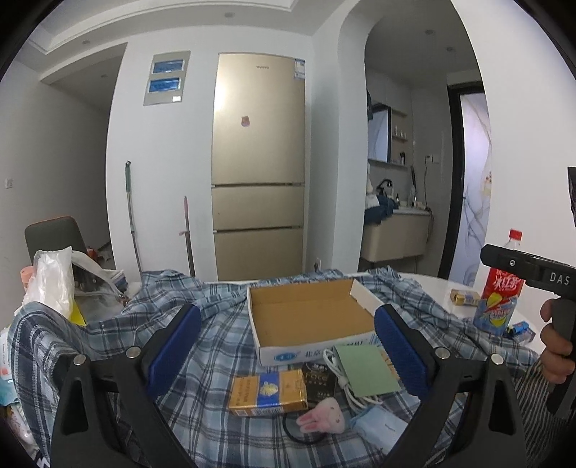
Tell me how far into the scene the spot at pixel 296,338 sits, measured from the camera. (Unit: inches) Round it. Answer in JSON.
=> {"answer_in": 13}
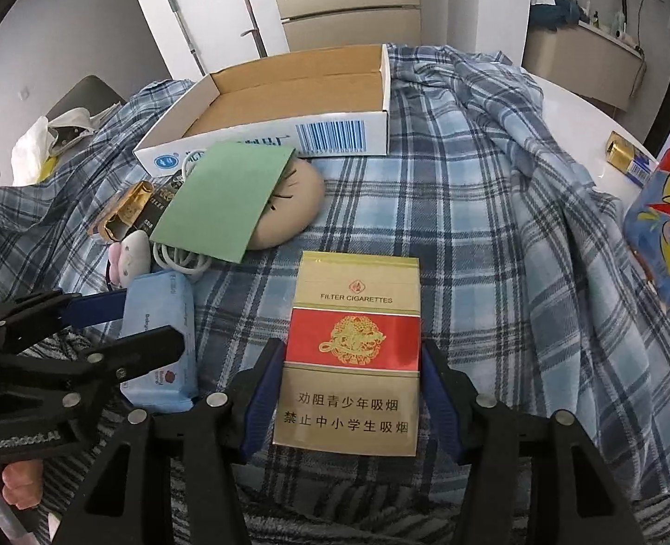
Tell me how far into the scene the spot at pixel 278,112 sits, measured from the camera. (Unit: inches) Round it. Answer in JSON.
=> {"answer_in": 10}
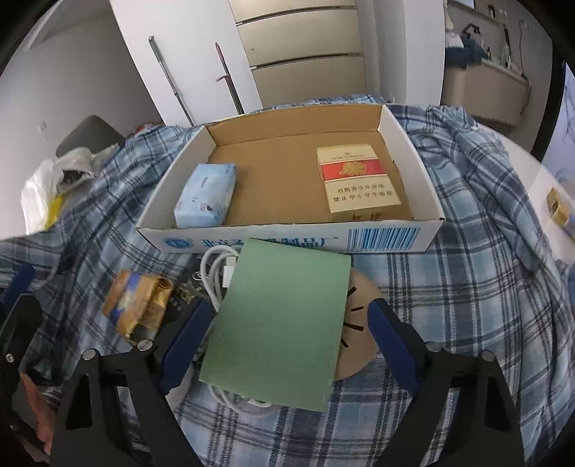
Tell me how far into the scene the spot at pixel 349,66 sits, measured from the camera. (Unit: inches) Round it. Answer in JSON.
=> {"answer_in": 29}
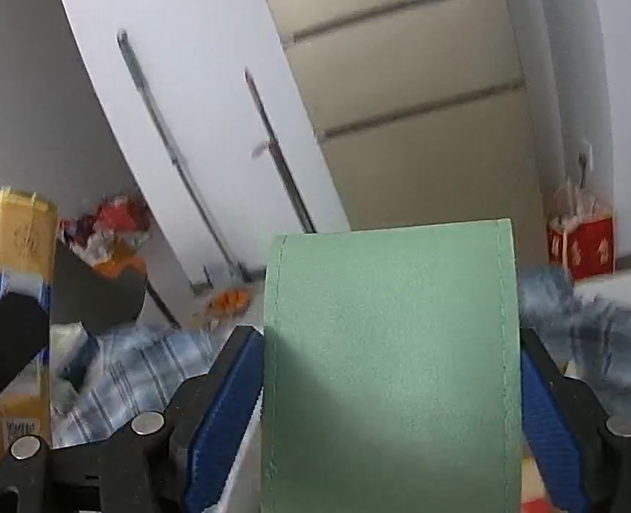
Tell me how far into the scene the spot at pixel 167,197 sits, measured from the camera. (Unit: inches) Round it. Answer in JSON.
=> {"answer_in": 72}
